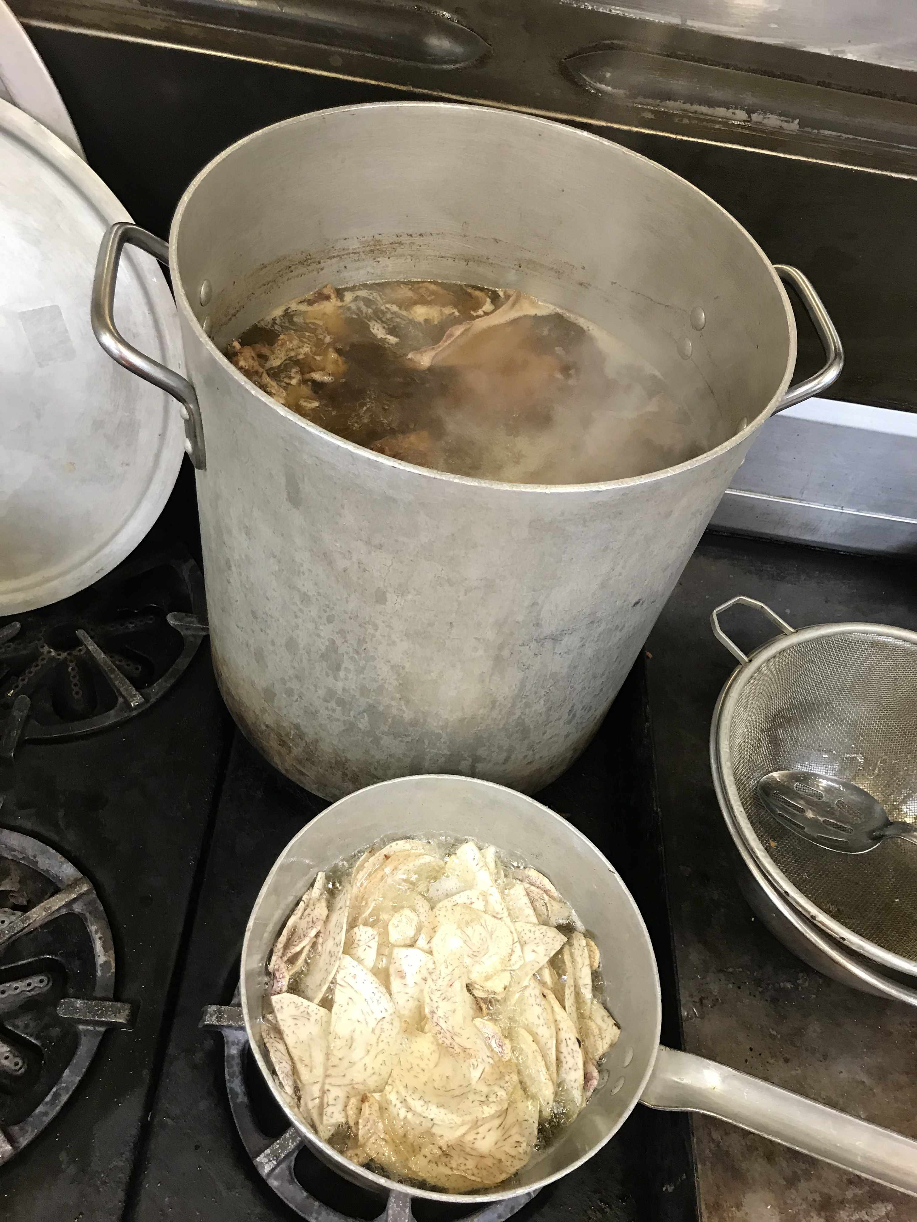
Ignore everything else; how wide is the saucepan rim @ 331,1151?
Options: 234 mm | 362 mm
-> 234 mm
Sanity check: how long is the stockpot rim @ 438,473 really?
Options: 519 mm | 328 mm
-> 328 mm
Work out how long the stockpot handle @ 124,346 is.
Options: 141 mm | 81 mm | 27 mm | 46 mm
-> 141 mm
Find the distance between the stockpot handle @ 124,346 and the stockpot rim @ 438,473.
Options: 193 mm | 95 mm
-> 193 mm
